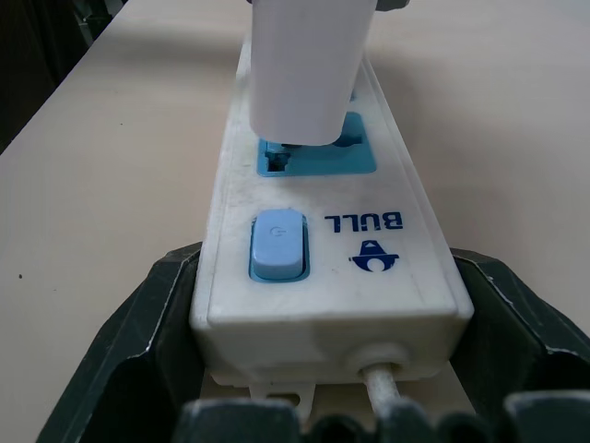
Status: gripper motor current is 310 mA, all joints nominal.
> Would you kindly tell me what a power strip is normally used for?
Powering several electrical devices
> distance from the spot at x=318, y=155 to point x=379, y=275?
About 1.7 in.
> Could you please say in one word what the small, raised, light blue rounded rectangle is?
Switch
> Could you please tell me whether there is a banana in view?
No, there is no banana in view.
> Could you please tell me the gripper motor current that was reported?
310 mA
